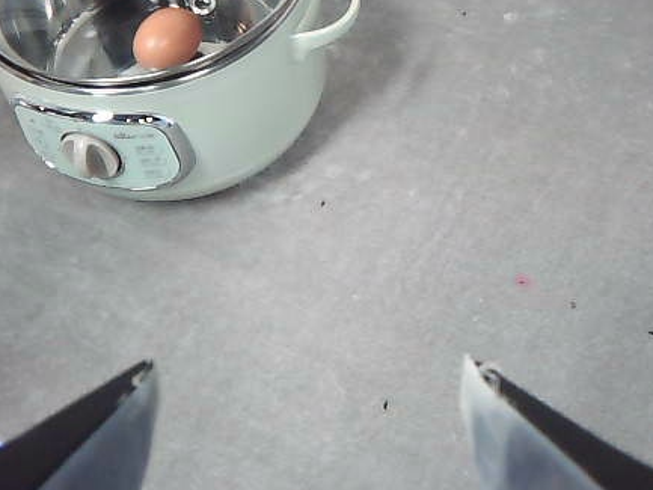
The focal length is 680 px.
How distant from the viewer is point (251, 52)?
1.394 ft

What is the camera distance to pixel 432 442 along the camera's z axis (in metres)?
0.426

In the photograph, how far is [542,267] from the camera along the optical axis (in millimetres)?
482

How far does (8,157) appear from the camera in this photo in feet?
1.819

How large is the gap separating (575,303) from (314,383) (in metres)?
0.186

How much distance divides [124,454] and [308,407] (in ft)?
1.123

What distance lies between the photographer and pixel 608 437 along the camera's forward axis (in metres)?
0.422

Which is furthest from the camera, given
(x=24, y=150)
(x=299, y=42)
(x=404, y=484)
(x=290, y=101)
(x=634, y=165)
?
(x=24, y=150)

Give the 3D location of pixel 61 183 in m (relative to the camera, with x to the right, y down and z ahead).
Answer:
(-0.211, -0.049, 0.540)

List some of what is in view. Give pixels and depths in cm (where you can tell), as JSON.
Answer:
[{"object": "glass lid", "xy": [71, 9]}, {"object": "brown egg", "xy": [168, 35], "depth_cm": 49.6}, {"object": "pot", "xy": [237, 130], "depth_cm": 46.0}]

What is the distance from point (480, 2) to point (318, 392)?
1.269 feet

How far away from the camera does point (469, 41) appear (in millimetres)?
593

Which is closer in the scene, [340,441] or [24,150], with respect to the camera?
[340,441]

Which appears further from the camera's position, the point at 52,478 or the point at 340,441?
the point at 340,441

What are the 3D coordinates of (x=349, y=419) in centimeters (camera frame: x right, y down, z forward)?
(1.5, 11.2, 43.6)

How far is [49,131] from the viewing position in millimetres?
444

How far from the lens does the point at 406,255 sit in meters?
0.493

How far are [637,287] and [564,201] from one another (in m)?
0.081
